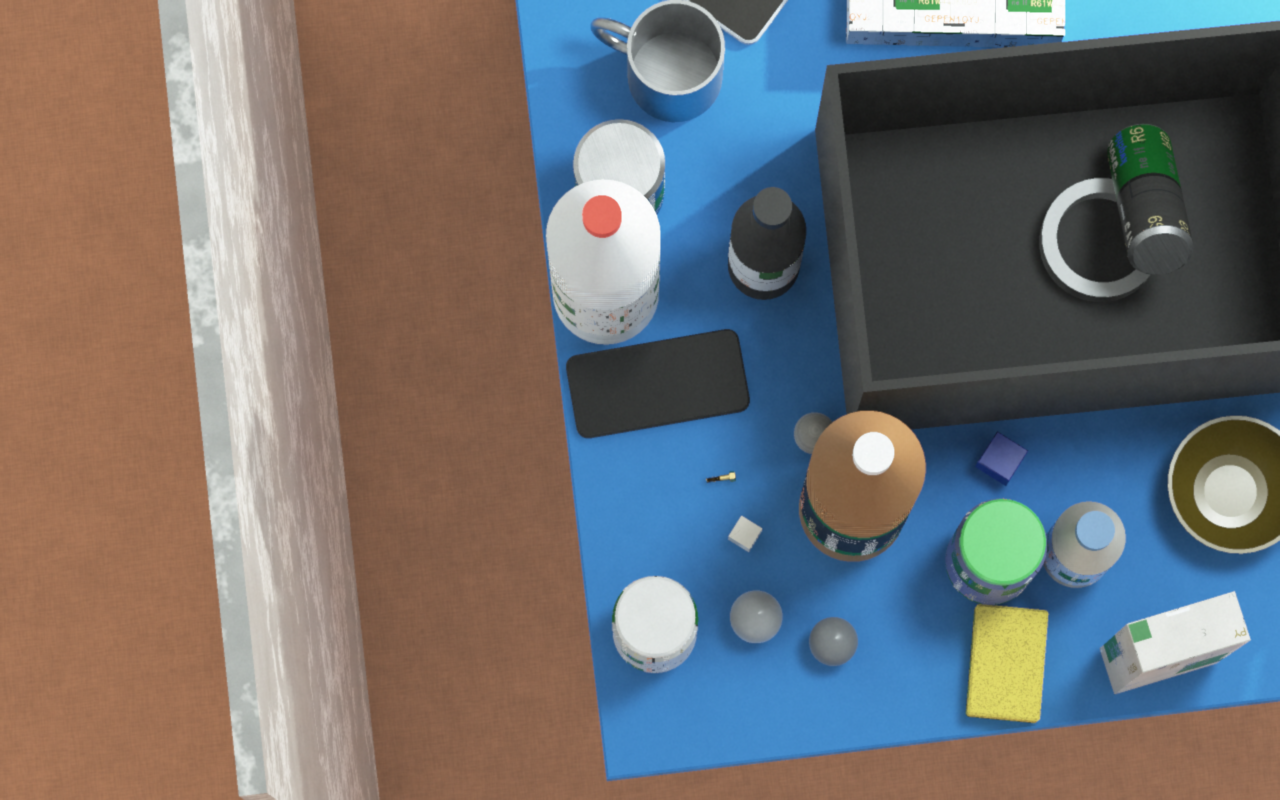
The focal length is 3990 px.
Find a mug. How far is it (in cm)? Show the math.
Position in the image: (670, 58)
Opposite edges: (644, 11), (706, 110)
Span in pixels = √((706 − 644)² + (110 − 11)²) = 117 px
Physical span ≈ 9.9 cm
Distance from the camera = focal length × physical span ÷ span in pixels = 3990 × 9.9 ÷ 117 = 337.6 cm
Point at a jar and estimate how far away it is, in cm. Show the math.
Position in the image: (996, 551)
Opposite edges: (957, 528), (1034, 575)
Span in pixels = √((1034 − 957)² + (575 − 528)²) = 90 px
Physical span ≈ 7.1 cm
Distance from the camera = focal length × physical span ÷ span in pixels = 3990 × 7.1 ÷ 90 = 314.8 cm
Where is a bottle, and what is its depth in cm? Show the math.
Position in the image: (1084, 544)
Opposite edges: (1057, 519), (1108, 569)
Span in pixels = √((1108 − 1057)² + (569 − 519)²) = 71 px
Physical span ≈ 5.6 cm
Distance from the camera = focal length × physical span ÷ span in pixels = 3990 × 5.6 ÷ 71 = 314.7 cm
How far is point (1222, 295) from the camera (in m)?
3.302
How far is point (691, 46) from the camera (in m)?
3.335
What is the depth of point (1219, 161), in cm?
332.0
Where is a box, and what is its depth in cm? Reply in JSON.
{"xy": [1174, 642], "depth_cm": 307.0}
